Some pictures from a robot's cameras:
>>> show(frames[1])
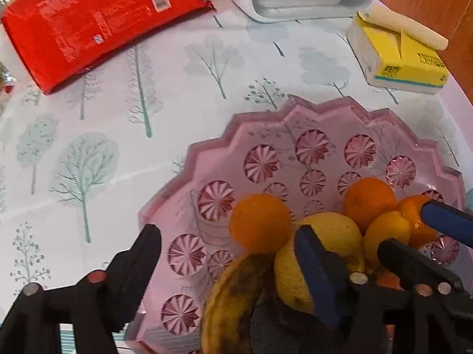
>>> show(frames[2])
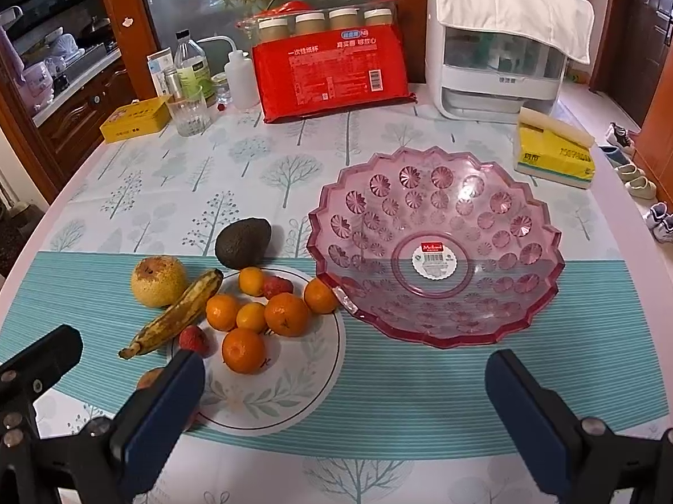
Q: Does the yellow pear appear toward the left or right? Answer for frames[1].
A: right
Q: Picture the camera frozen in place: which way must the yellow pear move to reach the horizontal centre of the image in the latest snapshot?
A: right
